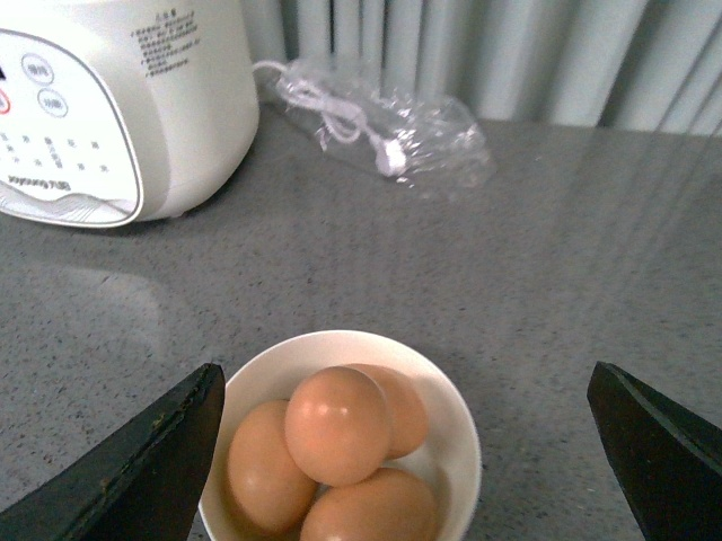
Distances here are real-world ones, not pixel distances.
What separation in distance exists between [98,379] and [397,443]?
0.178 meters

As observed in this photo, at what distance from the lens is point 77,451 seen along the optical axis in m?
0.226

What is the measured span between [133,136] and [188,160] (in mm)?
47

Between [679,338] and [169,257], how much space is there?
0.361m

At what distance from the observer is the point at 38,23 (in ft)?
0.766

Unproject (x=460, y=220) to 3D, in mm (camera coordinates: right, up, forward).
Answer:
(84, 48, 382)

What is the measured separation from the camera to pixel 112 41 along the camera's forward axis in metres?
0.249

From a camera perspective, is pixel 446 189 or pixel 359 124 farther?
pixel 359 124

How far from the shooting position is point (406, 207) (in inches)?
15.48

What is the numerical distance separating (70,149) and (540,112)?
1.605ft

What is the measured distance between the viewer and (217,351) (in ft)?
0.900

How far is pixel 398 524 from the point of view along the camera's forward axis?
169 millimetres

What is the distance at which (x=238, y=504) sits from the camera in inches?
7.00

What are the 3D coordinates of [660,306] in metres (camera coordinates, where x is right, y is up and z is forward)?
(0.212, -0.021, 0.316)

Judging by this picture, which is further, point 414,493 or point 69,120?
point 69,120

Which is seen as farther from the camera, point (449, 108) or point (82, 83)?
point (449, 108)

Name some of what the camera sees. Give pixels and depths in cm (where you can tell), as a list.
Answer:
- round white bowl (463, 440): 19.3 cm
- smooth orange-brown egg (336, 425): 15.9 cm
- crumpled clear plastic bag (384, 141)

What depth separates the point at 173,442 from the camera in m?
0.077
